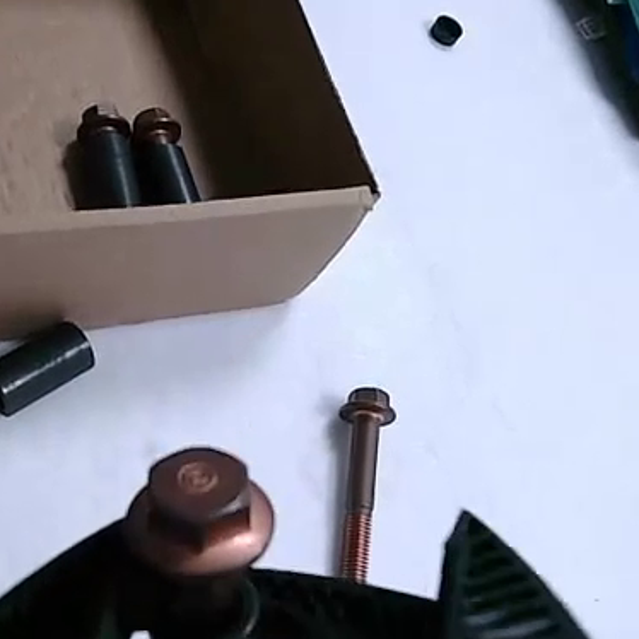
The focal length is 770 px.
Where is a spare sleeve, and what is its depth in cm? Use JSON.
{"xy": [35, 369], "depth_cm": 24.4}
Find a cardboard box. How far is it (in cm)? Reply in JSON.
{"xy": [55, 274], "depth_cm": 23.1}
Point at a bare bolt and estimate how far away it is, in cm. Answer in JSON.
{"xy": [363, 487], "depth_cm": 27.1}
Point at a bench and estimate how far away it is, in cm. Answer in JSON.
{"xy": [551, 342], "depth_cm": 33.9}
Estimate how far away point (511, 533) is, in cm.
29.2
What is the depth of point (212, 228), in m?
0.233
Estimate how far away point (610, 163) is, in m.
0.405
